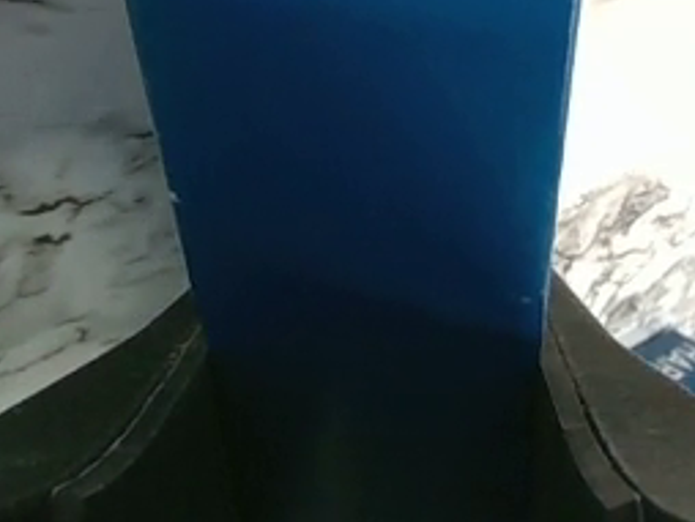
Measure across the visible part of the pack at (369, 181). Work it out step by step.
Actual size ≈ 3.3 cm
Edges: (175, 218), (562, 146)
Size in the image = √((562 - 175)² + (218 - 146)²) = 394 px
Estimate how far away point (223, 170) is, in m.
0.087
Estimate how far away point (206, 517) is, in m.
0.103
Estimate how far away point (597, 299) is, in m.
0.389
